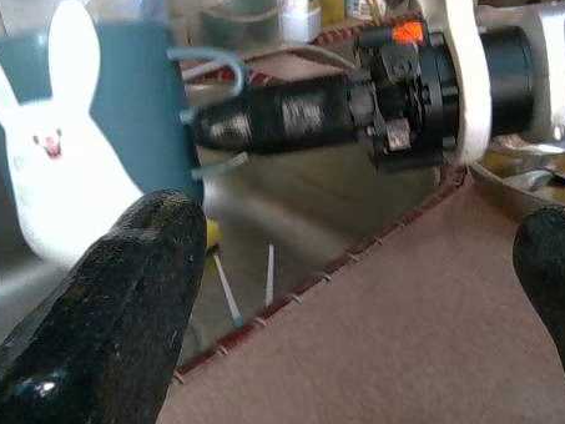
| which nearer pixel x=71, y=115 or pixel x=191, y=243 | pixel x=191, y=243 |
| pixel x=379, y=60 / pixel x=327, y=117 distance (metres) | 0.031 |
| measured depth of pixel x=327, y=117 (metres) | 0.197 |
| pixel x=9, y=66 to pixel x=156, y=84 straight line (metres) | 0.052 |
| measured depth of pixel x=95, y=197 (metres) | 0.203 |
